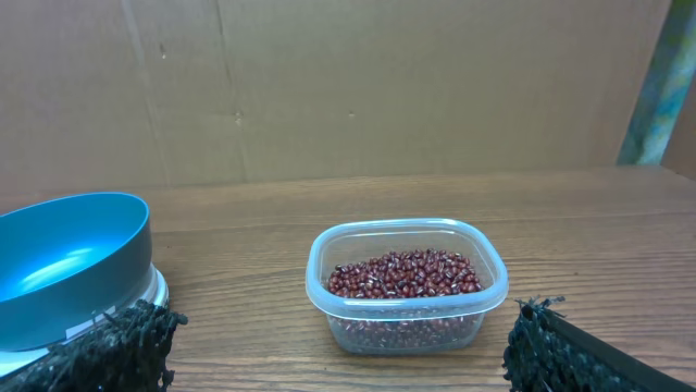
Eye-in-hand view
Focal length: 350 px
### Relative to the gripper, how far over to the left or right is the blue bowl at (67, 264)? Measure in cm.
28.6 centimetres left

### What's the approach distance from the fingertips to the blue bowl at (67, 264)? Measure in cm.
~22.1 centimetres

